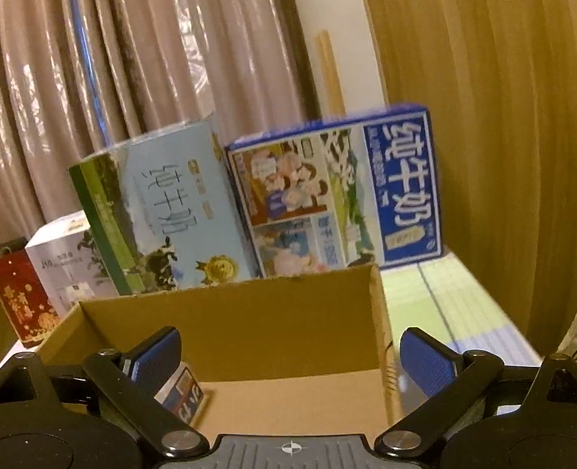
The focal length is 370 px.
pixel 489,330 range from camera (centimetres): 38.1
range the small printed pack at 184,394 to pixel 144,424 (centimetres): 33.4
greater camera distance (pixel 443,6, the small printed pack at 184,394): pixel 443,6
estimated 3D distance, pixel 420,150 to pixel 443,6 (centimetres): 27.3
